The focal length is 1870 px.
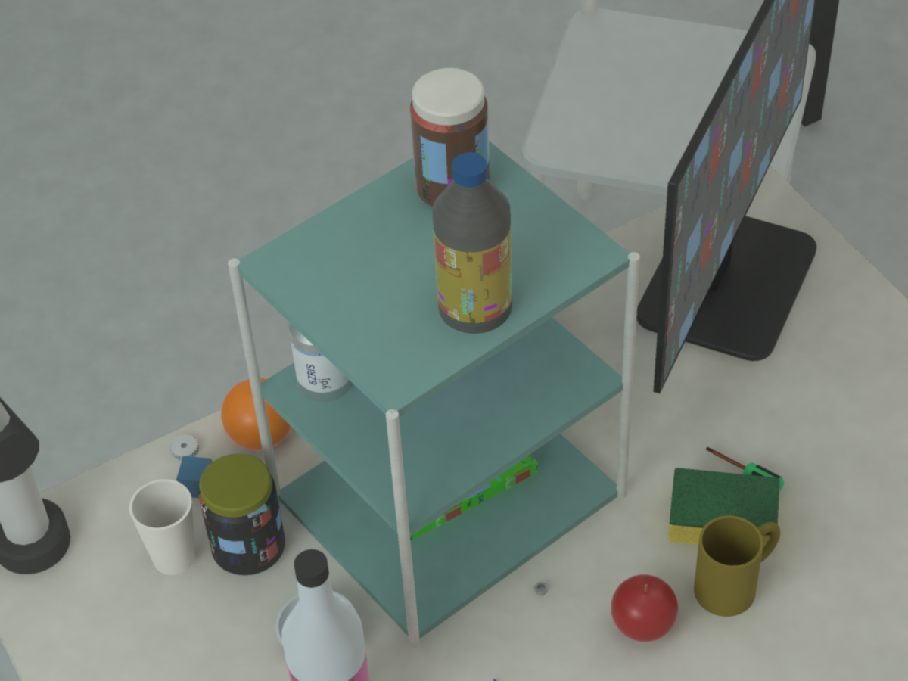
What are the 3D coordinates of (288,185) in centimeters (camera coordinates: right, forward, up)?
(-33.1, 373.3, 31.1)

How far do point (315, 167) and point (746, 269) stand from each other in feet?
5.398

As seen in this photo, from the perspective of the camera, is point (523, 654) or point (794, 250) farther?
point (794, 250)

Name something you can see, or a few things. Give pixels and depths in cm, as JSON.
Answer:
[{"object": "mug", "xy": [731, 549], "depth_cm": 197.2}, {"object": "bottle", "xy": [473, 249], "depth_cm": 163.6}]

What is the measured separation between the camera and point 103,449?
130.26 inches

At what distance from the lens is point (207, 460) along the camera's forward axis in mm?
2077

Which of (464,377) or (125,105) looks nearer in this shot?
(464,377)

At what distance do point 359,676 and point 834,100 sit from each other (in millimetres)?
2392

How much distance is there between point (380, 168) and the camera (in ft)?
12.319

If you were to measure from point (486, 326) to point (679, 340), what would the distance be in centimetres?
41.0

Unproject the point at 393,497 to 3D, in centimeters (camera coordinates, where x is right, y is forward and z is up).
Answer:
(-6.0, 183.2, -15.4)

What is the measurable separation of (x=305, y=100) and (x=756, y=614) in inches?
86.06

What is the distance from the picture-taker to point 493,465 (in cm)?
185.3

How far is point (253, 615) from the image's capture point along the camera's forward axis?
1980mm

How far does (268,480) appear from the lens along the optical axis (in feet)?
6.380

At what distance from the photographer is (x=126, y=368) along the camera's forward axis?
3431mm

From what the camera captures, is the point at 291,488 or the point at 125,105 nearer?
the point at 291,488

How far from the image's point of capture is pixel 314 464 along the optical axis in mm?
2109
